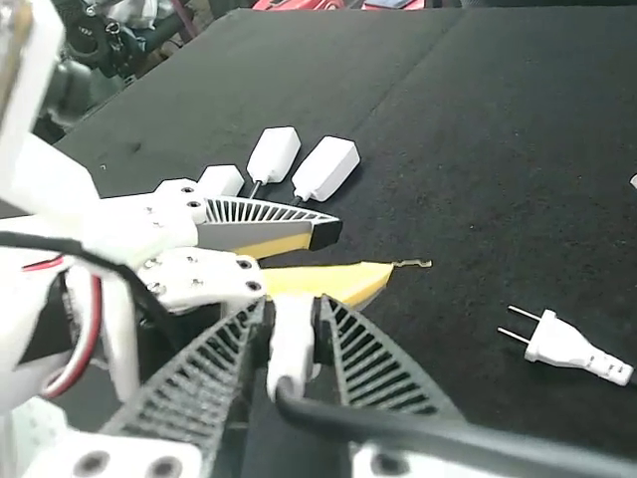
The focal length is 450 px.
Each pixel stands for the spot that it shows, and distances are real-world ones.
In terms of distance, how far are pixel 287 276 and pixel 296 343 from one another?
4.2 cm

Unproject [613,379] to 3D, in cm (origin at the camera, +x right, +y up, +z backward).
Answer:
(12.5, -6.1, -18.8)

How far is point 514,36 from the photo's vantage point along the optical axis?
0.37 meters

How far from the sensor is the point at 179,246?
0.480ft

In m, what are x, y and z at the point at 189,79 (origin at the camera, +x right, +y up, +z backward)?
(-0.147, 0.183, -0.541)

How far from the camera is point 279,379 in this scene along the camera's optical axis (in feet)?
0.34

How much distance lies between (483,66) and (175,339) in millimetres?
329

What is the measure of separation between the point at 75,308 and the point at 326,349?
0.245ft

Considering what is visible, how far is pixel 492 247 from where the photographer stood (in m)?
0.25

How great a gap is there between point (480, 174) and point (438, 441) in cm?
23.7

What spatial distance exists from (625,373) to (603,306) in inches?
1.33

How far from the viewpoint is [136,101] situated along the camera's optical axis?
55.3 cm

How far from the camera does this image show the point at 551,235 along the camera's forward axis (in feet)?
0.79

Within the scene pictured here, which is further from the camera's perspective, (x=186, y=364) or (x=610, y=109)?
(x=610, y=109)

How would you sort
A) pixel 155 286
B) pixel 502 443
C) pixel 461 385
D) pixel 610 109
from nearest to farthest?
pixel 502 443, pixel 155 286, pixel 461 385, pixel 610 109

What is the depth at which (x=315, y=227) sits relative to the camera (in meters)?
0.20

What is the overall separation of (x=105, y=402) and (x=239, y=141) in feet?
0.79

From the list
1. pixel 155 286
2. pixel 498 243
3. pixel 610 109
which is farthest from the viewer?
pixel 610 109

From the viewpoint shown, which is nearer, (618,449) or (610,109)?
(618,449)

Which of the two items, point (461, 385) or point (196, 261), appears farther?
point (461, 385)

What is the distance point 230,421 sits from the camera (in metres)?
0.09

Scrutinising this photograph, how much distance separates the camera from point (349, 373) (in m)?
0.10

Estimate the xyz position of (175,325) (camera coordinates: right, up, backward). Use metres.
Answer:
(-0.039, -0.026, -0.129)
